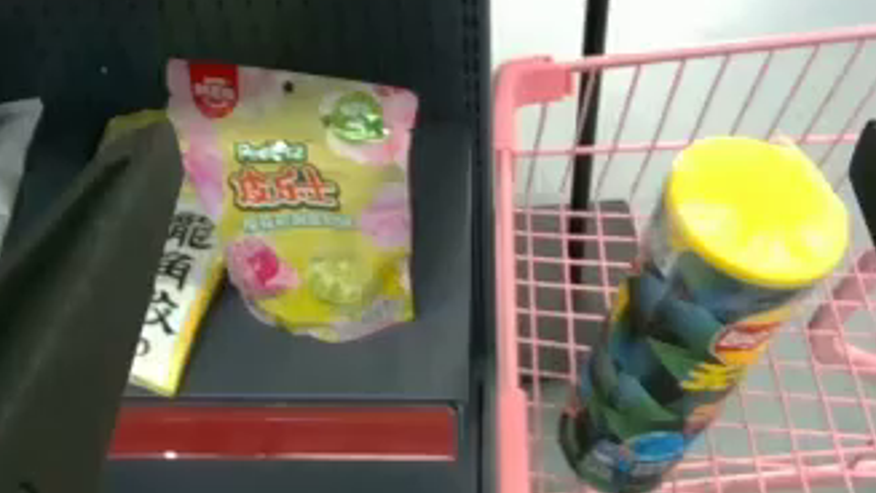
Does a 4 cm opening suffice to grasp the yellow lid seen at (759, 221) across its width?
No
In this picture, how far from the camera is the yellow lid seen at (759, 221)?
It's about 32.0 cm away.
